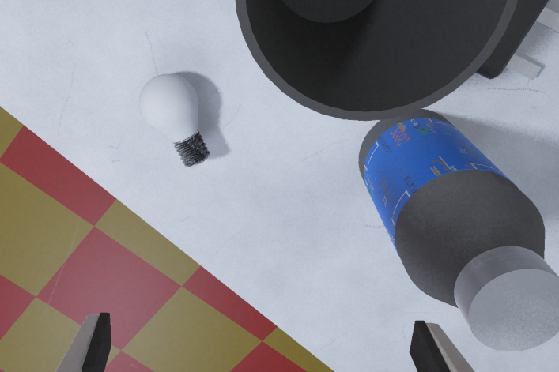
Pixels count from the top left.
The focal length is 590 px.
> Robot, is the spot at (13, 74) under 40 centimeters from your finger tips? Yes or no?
Yes.
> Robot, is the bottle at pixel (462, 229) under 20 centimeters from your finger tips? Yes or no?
Yes.
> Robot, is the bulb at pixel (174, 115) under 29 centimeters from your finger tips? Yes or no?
Yes.
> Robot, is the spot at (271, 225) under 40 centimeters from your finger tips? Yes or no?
Yes.
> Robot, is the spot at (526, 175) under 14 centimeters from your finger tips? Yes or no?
No.
